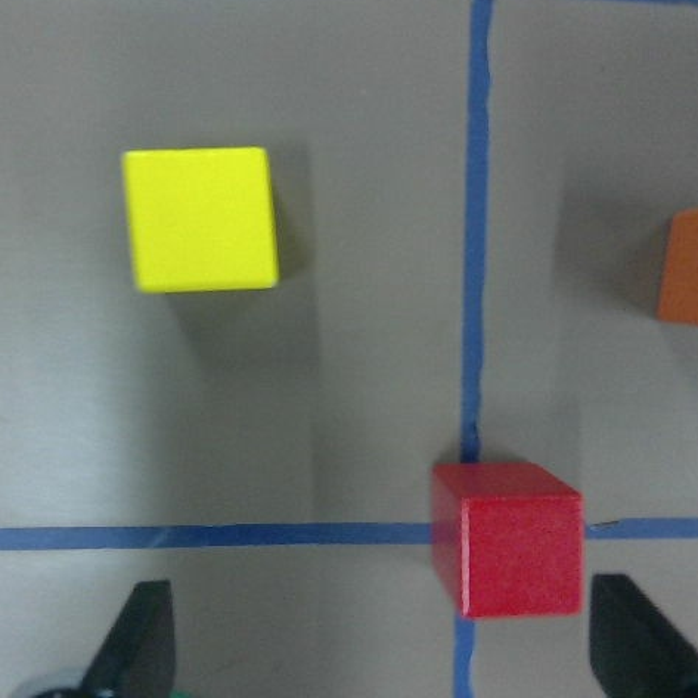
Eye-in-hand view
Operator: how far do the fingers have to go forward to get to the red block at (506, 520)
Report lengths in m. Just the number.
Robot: 0.094
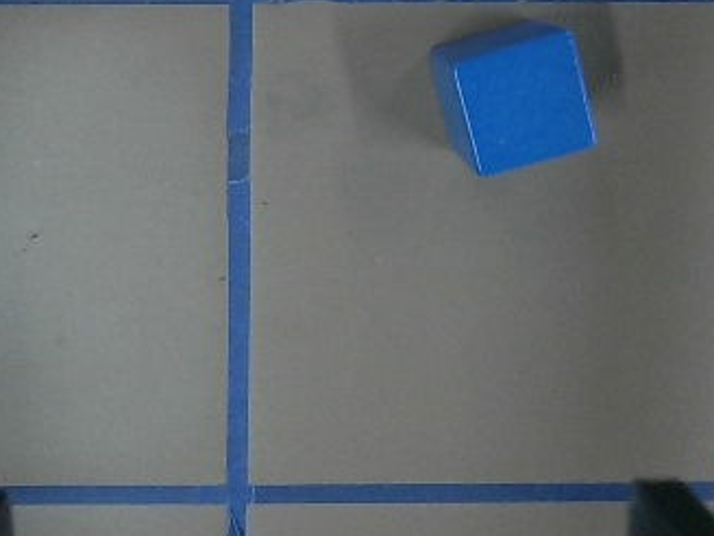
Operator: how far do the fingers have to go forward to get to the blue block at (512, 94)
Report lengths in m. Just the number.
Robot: 0.245
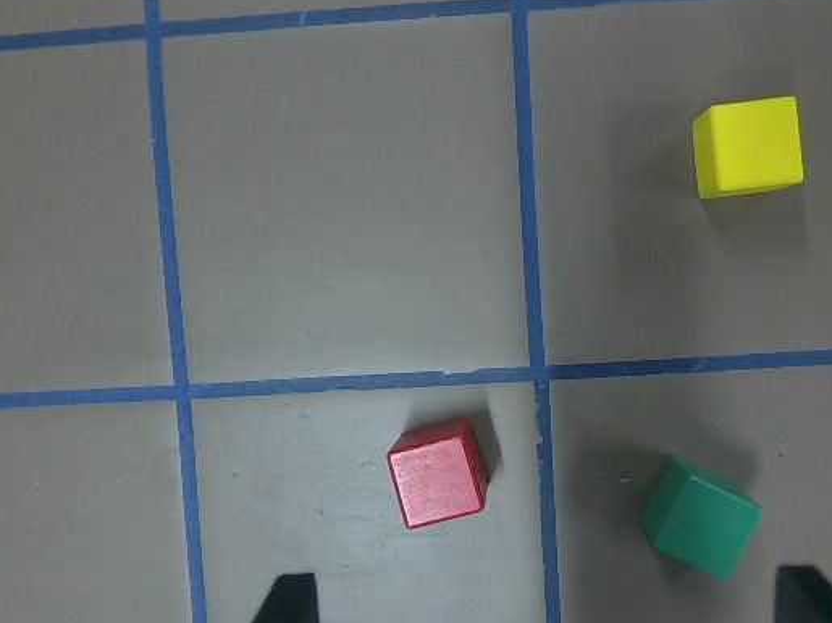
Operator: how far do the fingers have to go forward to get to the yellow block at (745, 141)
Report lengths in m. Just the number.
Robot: 0.283
